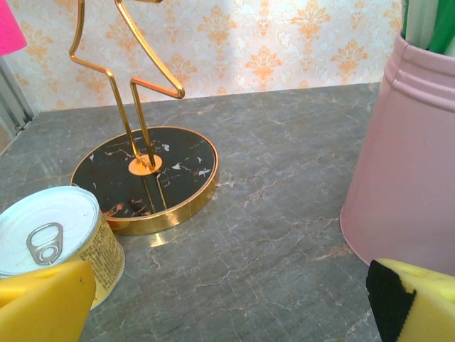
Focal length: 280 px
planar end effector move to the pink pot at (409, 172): Right: 10.4 cm; up: 0.2 cm.
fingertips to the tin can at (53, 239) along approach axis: 7.2 cm.
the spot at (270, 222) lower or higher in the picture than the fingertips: Higher.
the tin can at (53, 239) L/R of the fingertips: Left.
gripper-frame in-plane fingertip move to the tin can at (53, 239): Left: 11.3 cm; down: 4.6 cm.
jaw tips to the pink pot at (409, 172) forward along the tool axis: 7.6 cm.
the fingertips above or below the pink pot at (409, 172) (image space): Below.
